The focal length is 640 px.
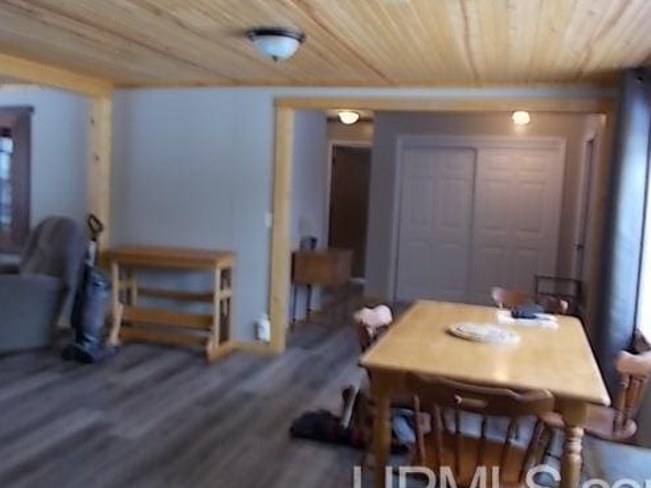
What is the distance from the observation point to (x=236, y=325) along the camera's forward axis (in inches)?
214

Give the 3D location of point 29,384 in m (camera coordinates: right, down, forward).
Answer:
(-1.97, 0.94, 4.19)

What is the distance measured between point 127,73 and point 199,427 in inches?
110

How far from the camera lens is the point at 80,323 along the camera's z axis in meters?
4.76

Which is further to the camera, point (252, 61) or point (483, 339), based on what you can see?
point (252, 61)

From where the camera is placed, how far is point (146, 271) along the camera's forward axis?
5.57 m

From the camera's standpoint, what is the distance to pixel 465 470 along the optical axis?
229cm

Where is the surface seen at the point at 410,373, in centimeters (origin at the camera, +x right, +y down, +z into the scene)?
(29, 44, 218)

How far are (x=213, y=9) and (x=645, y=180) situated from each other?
272cm

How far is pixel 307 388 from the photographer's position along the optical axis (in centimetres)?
446

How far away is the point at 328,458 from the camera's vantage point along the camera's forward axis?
10.9ft

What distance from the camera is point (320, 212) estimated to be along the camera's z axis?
726 cm

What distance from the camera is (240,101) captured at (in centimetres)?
528

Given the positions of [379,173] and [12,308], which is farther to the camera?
[379,173]

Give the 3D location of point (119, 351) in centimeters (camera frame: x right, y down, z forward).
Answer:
(-166, 86, 509)

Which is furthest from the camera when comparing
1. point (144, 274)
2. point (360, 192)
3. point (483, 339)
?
point (360, 192)

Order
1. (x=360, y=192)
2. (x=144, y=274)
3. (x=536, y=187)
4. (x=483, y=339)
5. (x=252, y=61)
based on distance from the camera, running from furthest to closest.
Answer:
(x=360, y=192) → (x=536, y=187) → (x=144, y=274) → (x=252, y=61) → (x=483, y=339)

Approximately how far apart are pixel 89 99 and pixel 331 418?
356 cm

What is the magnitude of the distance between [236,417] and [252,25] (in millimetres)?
2234

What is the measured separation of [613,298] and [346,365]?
80.3 inches

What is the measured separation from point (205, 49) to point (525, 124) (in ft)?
14.4

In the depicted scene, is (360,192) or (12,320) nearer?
(12,320)

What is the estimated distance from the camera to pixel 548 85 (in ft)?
15.2
